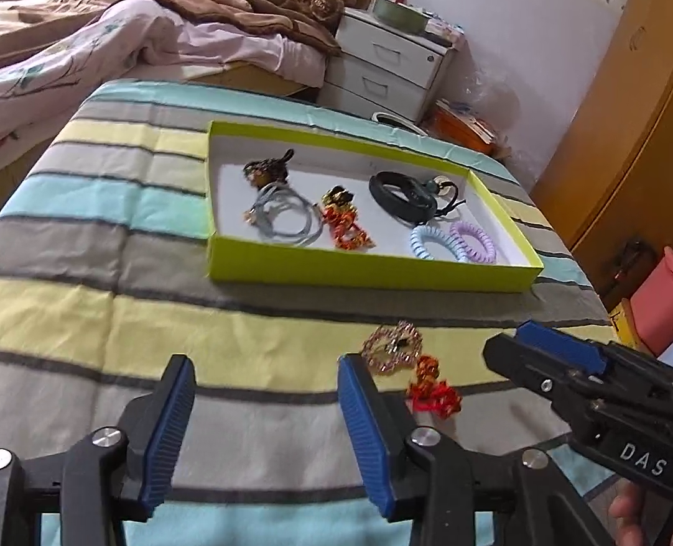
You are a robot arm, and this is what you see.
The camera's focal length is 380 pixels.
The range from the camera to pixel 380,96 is 1295 millimeters.
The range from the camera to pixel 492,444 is 204 millimeters.
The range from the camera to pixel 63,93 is 454 millimeters.
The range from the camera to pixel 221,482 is 140 millimeters.
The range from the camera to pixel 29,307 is 147 millimeters.
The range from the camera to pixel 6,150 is 418 millimeters.
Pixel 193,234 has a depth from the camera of 231 millimeters.
